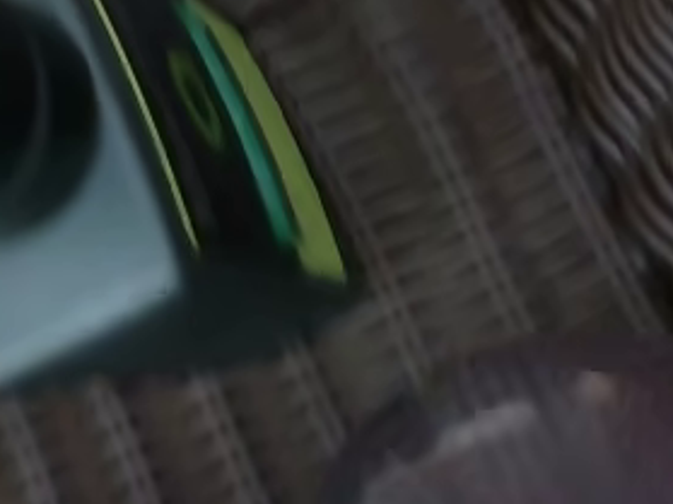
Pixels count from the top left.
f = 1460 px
Taking depth into account, what's the distance between the dark green pump bottle seen at (15, 138) and the spot at (539, 239) (inches)?
Answer:
5
Which of these two is further from the camera: the dark green pump bottle seen at (15, 138), the spot at (396, 37)?
Answer:
spot at (396, 37)
how far away is the spot at (131, 288) from the spot at (396, 37)
In inches, please.
Answer:
5
